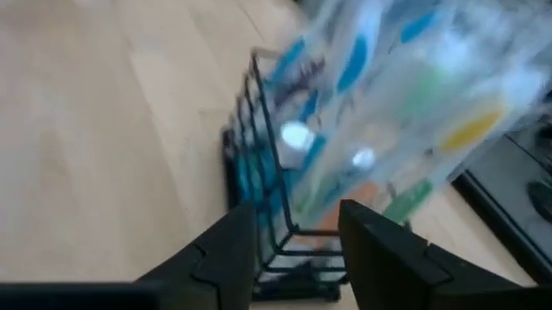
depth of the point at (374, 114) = 13.5 centimeters
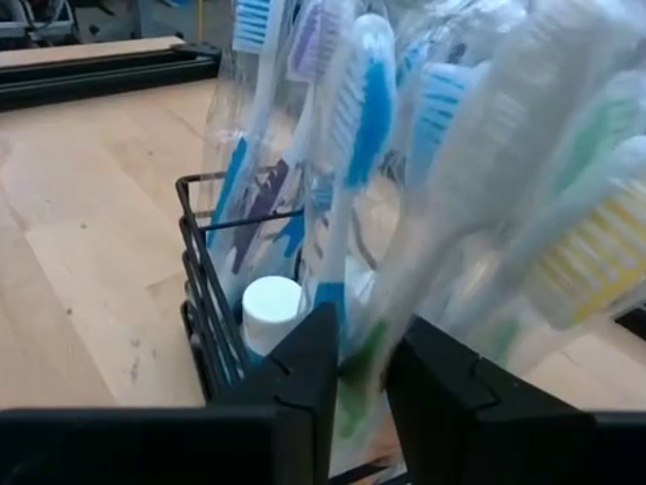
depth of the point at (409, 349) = 8.1 centimeters
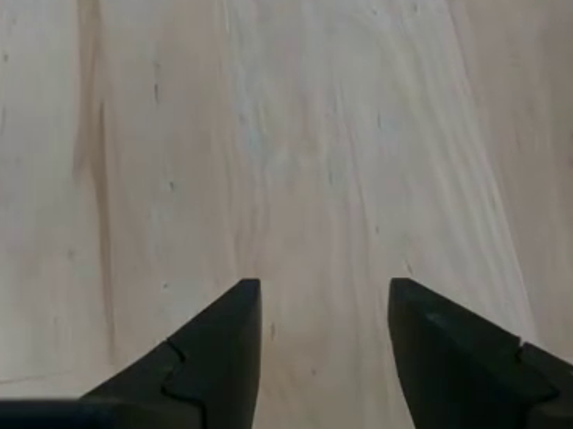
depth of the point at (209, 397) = 6.0 centimeters
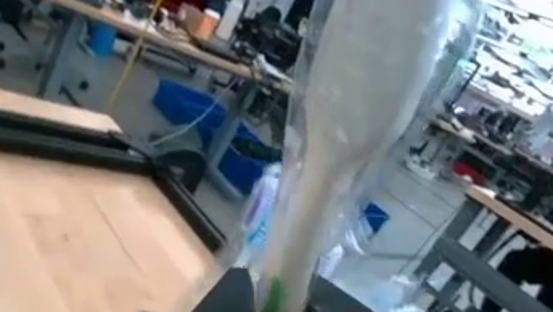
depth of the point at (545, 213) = 264.8 centimeters
